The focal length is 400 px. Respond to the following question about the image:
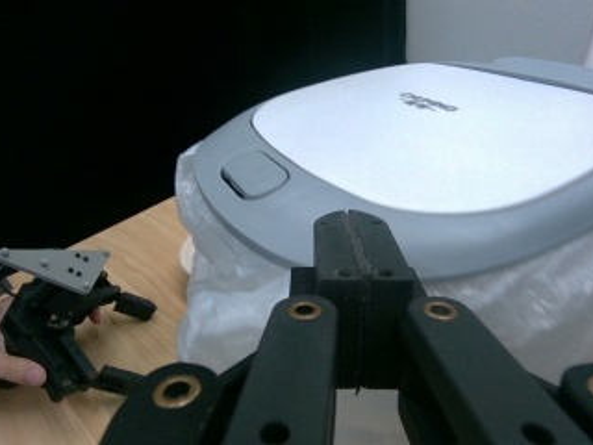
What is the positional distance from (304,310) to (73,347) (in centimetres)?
36.0

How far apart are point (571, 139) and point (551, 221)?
0.174ft

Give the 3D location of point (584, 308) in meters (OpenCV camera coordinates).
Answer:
(0.085, 0.026, 0.115)

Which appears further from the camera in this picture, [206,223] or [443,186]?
[206,223]

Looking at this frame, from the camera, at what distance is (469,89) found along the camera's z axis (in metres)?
0.210

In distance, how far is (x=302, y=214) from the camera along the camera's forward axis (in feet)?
0.464

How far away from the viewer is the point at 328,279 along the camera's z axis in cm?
7.9

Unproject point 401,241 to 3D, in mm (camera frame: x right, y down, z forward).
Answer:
(32, 6, 121)

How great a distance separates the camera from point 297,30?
152.6 cm

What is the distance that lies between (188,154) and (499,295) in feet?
0.548

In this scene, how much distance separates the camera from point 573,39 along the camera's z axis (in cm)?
137.8

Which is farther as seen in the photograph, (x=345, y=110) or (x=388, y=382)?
(x=345, y=110)

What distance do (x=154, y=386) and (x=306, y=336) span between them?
0.023m

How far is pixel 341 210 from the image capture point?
0.449ft

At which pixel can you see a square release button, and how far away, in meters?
[254, 173], 0.168 meters

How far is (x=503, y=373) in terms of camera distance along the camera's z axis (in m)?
0.055

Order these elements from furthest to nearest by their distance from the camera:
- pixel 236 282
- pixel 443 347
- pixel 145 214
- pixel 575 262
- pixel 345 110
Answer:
pixel 145 214, pixel 345 110, pixel 236 282, pixel 575 262, pixel 443 347

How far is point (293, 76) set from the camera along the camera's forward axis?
1611 mm
